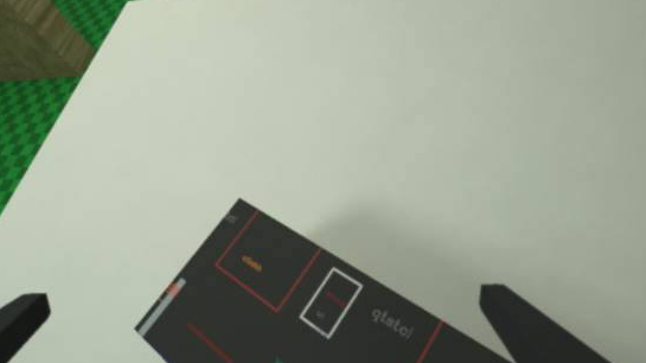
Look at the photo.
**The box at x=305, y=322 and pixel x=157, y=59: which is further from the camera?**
The more distant is pixel x=157, y=59.

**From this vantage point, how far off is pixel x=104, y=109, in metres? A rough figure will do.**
0.33 metres.

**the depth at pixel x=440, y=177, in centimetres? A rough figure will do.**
23 centimetres or so.

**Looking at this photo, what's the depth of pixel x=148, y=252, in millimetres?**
I'd say 252 millimetres.

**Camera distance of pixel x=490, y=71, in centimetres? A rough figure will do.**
The camera is 26 centimetres from pixel x=490, y=71.

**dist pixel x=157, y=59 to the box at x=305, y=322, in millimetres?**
Somewhere around 293 millimetres.

